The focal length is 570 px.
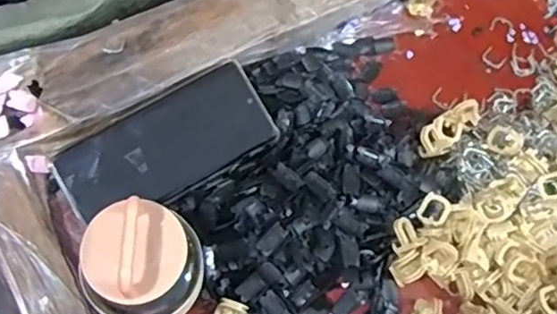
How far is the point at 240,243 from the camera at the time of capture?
41.9 centimetres

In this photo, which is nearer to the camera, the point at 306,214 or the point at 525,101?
the point at 306,214

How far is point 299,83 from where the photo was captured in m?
0.48

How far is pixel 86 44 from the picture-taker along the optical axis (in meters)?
0.46

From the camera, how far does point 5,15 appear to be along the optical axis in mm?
531

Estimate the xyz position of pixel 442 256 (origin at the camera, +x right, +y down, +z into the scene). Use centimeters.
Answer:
(12.2, 7.4, 42.9)

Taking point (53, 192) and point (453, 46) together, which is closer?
point (53, 192)

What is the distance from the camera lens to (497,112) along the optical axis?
498 millimetres

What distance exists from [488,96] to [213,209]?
10.40 inches

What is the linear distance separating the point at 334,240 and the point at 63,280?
0.652 ft

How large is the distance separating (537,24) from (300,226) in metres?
0.31

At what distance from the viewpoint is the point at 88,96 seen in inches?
17.22

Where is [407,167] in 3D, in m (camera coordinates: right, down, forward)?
(0.100, 0.008, 0.449)

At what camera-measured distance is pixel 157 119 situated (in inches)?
17.16

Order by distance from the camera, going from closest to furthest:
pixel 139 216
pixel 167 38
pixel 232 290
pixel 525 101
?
pixel 139 216
pixel 232 290
pixel 167 38
pixel 525 101

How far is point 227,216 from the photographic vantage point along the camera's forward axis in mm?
422

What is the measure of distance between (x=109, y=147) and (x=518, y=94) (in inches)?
13.89

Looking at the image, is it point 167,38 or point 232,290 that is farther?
point 167,38

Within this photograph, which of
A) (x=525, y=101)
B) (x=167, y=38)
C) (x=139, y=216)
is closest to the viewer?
(x=139, y=216)

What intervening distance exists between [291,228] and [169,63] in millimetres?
164

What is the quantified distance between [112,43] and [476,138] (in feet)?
1.02

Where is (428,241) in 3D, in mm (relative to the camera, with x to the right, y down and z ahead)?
(112, 63, 429)

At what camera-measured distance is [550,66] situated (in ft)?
1.71
